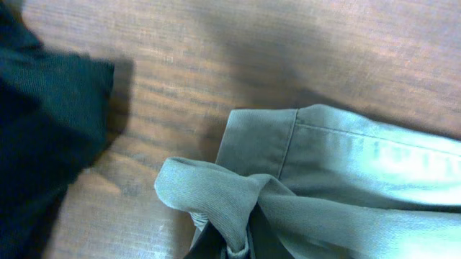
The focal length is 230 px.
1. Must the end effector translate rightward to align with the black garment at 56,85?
no
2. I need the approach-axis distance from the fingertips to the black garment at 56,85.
about 0.036 meters
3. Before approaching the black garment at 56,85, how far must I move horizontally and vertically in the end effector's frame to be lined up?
left 0.082 meters, then up 0.043 meters
